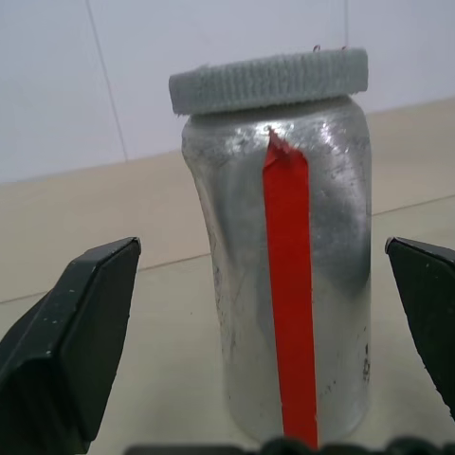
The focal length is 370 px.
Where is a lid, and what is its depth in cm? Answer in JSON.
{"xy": [268, 81], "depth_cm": 7.7}
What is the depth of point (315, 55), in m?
0.08
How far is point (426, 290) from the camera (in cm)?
8.3
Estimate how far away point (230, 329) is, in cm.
10.9
